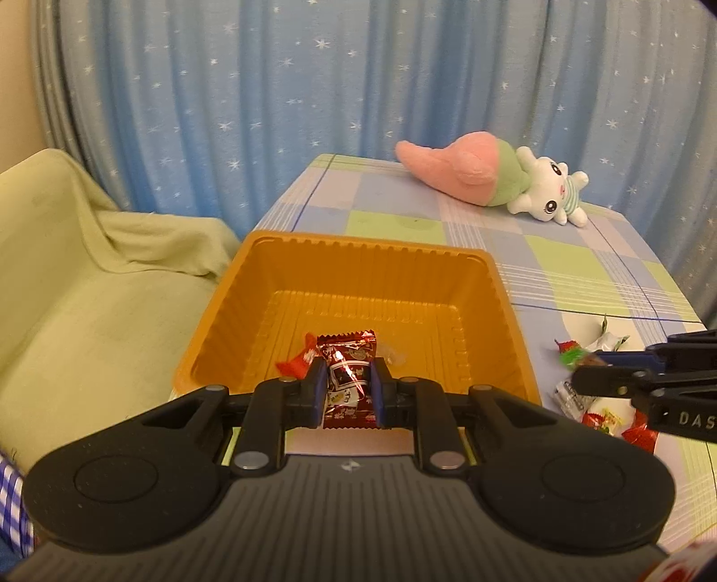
For this image, determine the depth of point column 390, row 288. Answer in a sentence. -> The camera is separated from point column 390, row 288 by 376 mm.
dist point column 504, row 327 to point column 164, row 176? Answer in a sentence. -> A straight line from point column 504, row 327 to point column 164, row 176 would be 1039 mm long.
Which object lies further away from the lens, point column 164, row 176 or point column 137, row 41? Answer in a sentence. -> Of the pair point column 164, row 176 and point column 137, row 41, the one farther out is point column 164, row 176.
